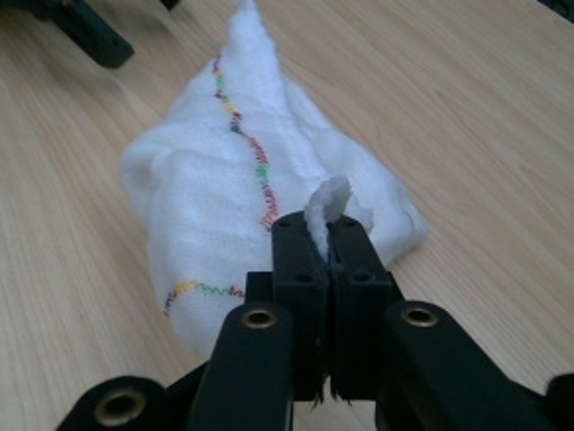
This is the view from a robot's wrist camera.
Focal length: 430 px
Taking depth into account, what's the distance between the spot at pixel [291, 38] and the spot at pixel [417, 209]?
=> 6.3 in
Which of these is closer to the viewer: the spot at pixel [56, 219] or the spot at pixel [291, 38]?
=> The spot at pixel [56, 219]
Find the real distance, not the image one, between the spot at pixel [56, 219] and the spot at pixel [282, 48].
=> 7.5 in
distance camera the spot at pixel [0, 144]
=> 8.9 in
